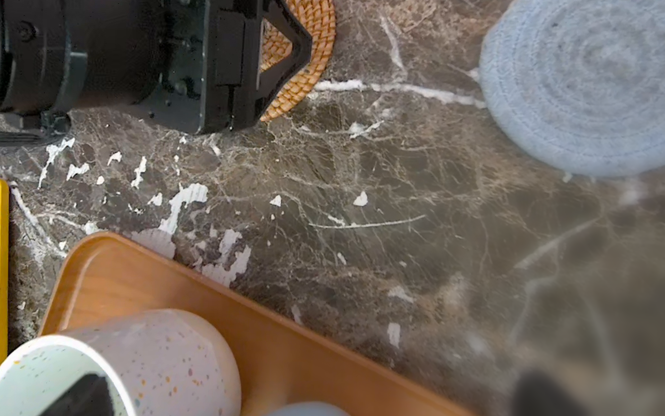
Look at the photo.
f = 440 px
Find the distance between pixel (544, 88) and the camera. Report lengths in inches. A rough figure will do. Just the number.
9
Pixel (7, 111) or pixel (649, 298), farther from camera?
pixel (649, 298)
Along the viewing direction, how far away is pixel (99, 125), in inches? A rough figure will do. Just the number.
12
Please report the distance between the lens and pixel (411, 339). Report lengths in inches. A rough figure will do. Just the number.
9
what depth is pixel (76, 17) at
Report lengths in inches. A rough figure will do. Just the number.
5
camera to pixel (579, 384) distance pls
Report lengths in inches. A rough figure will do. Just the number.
9
